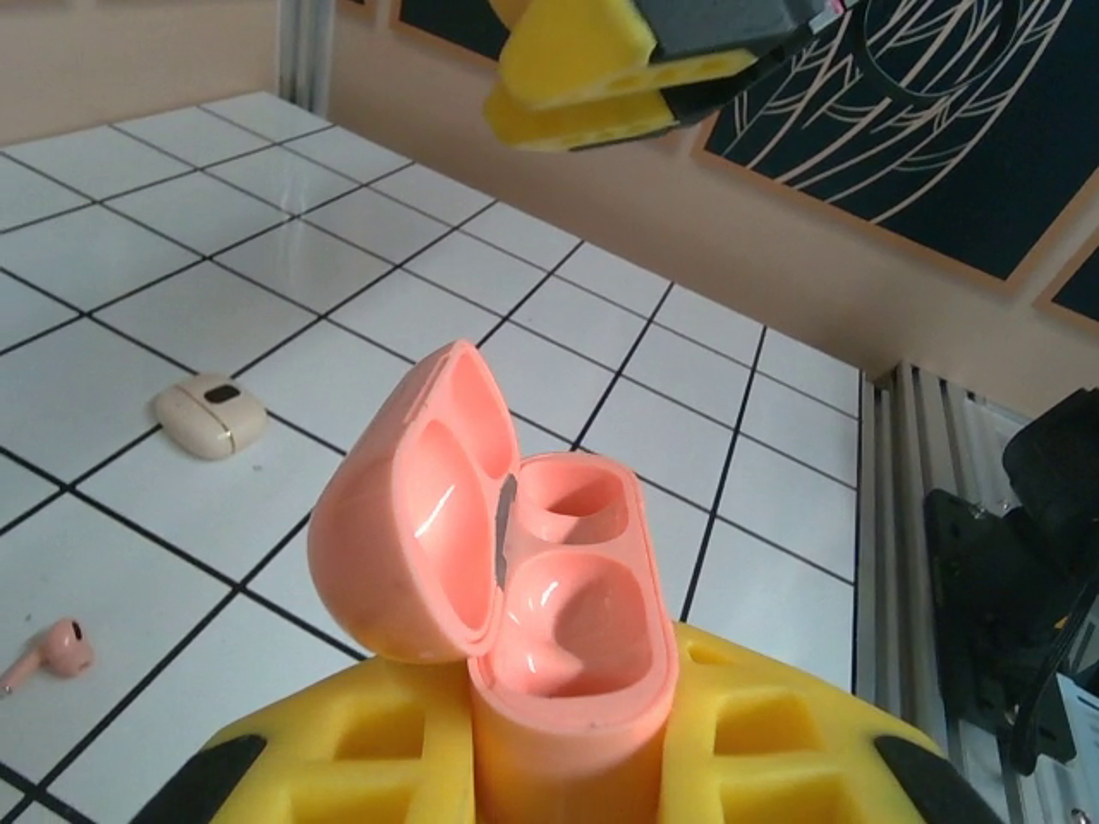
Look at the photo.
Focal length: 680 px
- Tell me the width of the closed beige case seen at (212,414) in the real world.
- 4.4 centimeters
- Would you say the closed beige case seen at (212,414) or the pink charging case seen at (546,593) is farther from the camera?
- the closed beige case
